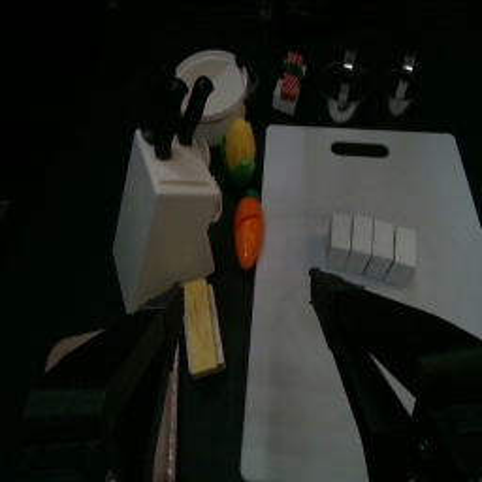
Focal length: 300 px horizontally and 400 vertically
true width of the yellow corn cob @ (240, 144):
0.04 meters
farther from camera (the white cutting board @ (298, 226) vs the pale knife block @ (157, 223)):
The white cutting board
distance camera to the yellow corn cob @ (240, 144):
0.37 meters
